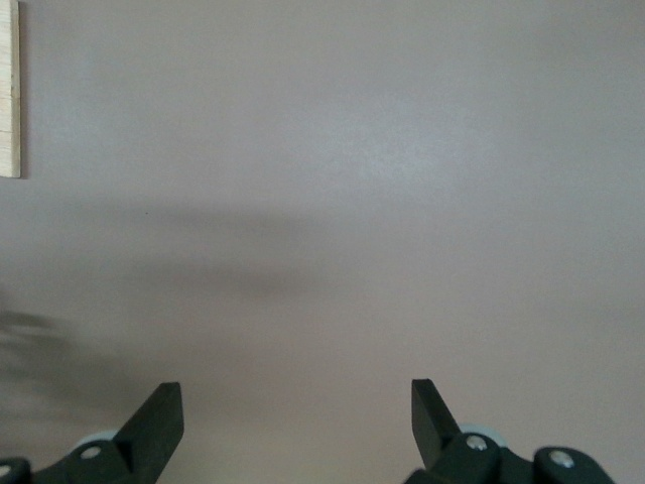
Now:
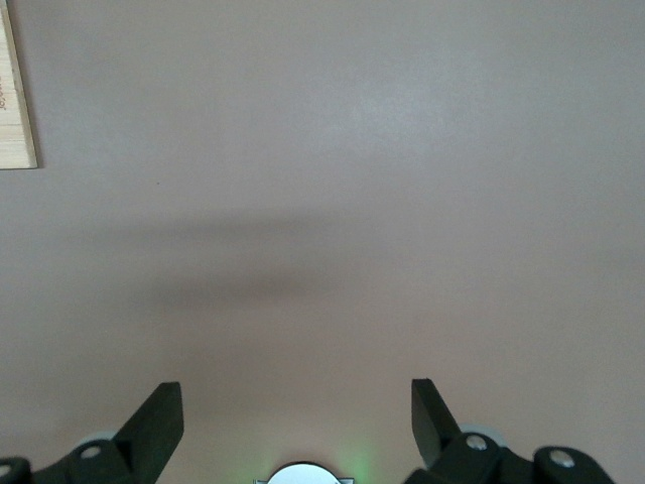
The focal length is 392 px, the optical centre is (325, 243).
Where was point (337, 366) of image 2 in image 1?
[306, 426]
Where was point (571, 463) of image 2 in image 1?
on the gripper
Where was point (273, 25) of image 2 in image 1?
[292, 73]
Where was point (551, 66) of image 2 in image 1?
[562, 155]
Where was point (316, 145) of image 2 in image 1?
[318, 198]
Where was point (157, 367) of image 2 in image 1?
[115, 404]
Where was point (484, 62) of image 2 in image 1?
[497, 141]
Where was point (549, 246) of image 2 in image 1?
[539, 332]
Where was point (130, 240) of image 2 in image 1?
[108, 267]
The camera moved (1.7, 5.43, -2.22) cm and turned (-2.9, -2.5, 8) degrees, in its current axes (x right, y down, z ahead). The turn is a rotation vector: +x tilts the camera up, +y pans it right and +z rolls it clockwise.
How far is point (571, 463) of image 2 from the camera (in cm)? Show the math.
Match in image 1: it moves with the camera, so can't triangulate
Estimated depth ≈ 9.2 cm
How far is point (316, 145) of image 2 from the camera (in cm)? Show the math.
Match in image 1: (318, 198)
Lens distortion: small
Corrected for the turn = (318, 198) rotated by (2.9, 2.5, -8) degrees = (327, 178)
Disparity in y = 178 - 145 = 33 px
Pixels from centre = 178 - 243 = -65 px
Depth = (focal length · move down - pixels from centre · move ahead) / disparity = (392 · 5.43 - (-65) · (-2.22)) / 33 = (2128.56 - 144.3) / 33 = 1984.26 / 33 = 60.1 cm
